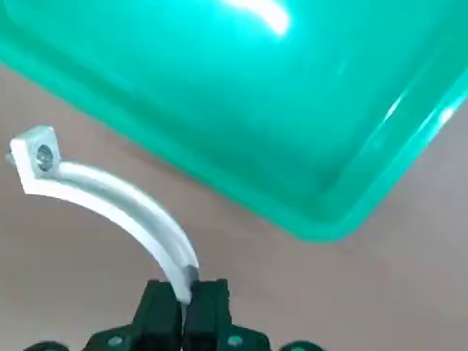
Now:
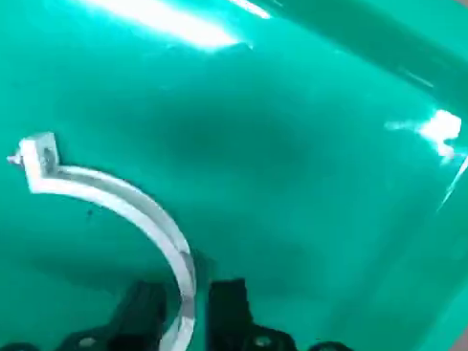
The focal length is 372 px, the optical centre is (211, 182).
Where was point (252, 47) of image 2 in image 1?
out of view
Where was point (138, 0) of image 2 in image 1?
out of view
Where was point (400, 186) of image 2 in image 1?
out of view
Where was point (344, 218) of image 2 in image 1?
[408, 5]
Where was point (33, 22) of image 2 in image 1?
out of view
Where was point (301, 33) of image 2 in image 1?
out of view
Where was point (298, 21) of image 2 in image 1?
out of view
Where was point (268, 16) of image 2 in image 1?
out of view
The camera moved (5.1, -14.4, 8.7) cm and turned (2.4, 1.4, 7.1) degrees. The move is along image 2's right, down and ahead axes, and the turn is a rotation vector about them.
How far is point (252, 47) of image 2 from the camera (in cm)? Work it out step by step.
Same point in image 1: out of view, so can't triangulate
Depth: about 14.9 cm
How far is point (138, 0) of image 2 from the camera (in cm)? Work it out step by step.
Same point in image 1: out of view, so can't triangulate
Depth: about 14.3 cm
